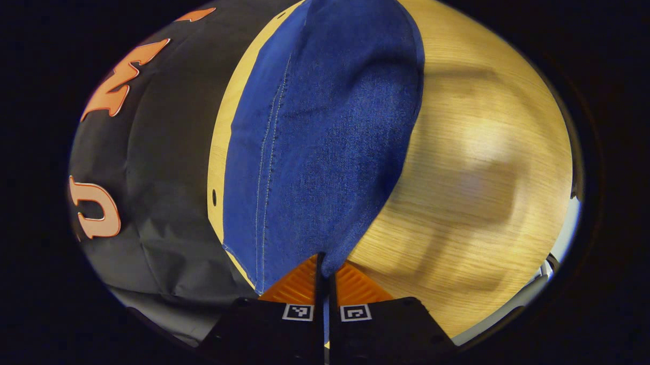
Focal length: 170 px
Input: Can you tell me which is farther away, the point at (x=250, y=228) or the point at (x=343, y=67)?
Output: The point at (x=250, y=228).
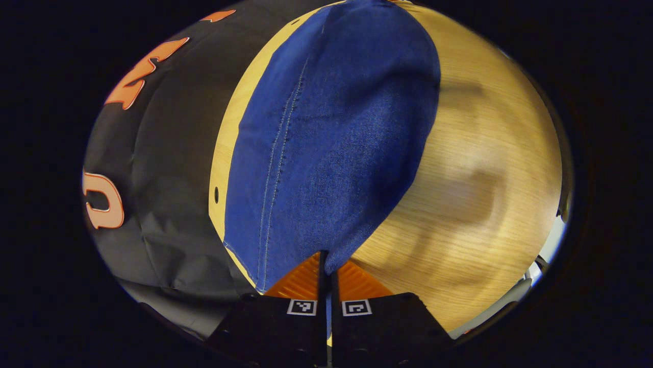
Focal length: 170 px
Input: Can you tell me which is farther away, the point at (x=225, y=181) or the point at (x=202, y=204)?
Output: The point at (x=202, y=204).
